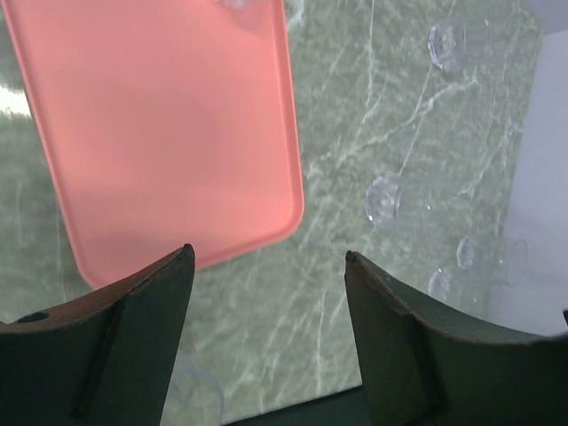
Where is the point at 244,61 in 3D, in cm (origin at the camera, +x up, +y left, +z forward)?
(14.3, 3.6, 32.3)

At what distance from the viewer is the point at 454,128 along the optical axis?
1.867 feet

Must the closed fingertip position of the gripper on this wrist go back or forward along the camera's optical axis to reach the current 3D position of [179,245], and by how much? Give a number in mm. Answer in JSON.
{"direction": "forward", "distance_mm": 163}

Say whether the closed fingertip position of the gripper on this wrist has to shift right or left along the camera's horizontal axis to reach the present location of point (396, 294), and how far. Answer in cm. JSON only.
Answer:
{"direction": "right", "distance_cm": 3.7}

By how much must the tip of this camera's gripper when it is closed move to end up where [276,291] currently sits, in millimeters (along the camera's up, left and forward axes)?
(-68, 1, 241)

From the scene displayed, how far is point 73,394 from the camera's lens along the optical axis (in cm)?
6.7

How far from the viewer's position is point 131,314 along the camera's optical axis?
0.09 m

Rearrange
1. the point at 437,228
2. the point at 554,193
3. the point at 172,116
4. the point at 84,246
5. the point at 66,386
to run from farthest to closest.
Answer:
the point at 554,193, the point at 437,228, the point at 172,116, the point at 84,246, the point at 66,386

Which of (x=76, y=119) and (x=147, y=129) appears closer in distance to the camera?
(x=76, y=119)

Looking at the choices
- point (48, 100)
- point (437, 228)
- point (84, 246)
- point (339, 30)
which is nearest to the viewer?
point (48, 100)

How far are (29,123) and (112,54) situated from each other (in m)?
0.08

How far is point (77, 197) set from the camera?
0.26 metres

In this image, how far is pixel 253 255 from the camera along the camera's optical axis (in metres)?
0.36

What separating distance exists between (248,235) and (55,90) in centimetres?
20.0

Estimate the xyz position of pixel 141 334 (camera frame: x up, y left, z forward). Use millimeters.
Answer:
(-33, 39, 96)

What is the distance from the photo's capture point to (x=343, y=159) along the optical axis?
16.66 inches

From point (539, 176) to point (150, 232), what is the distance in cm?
79.9

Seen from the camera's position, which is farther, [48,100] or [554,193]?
[554,193]

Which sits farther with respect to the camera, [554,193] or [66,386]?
[554,193]

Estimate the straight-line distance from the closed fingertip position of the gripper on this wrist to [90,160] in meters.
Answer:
0.19

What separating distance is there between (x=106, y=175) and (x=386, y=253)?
38.1 cm

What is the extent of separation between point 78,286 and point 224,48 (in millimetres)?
235

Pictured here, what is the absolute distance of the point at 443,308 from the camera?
8.5cm

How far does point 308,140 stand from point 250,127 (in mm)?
78

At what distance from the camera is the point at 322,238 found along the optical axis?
1.382ft

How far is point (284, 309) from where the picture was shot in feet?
1.32

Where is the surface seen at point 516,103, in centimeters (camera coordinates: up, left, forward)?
(22.8, -47.5, 70.0)
